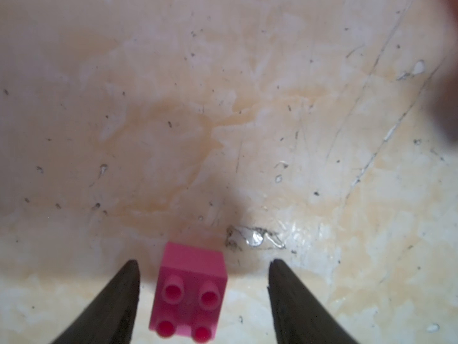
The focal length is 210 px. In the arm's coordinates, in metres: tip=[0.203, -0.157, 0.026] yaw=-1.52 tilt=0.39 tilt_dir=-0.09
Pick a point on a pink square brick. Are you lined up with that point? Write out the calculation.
Pink square brick: pixel (192, 276)
Spot straight below the gripper: (202, 268)
Gap right in the picture ~ -0.005 m
Gap up in the picture ~ -0.002 m
Picture right, in the arm's axes = (cos(yaw), sin(yaw)) = (cos(-1.52), sin(-1.52)) = (0.051, -0.999)
Picture up, in the arm's axes = (-sin(yaw), cos(yaw)) = (0.999, 0.051)
Move = gap right * picture right + gap up * picture up = -0.005 * (0.051, -0.999) + (-0.002) * (0.999, 0.051) = (-0.002, 0.005) m
Goal = tip + move = (0.203, -0.157) + (-0.002, 0.005) = (0.201, -0.152) m
Distance to move = sqrt((-0.002)**2 + 0.005**2) = 0.005 m
Lined up (within 0.02 m)? 0.005 < 0.02, so yes
